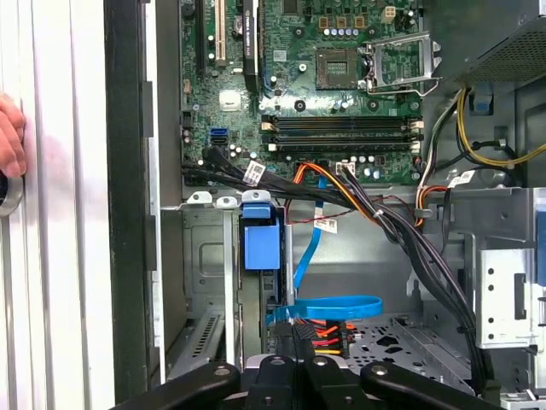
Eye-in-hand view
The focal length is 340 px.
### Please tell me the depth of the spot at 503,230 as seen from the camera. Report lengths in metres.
0.230 m.

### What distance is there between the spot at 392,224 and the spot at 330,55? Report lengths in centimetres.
18.3 cm.

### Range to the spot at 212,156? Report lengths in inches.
11.7 in.

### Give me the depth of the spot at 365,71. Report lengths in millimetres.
345 mm.

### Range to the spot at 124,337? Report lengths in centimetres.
18.8 cm.

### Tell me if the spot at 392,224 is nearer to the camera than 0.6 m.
Yes.

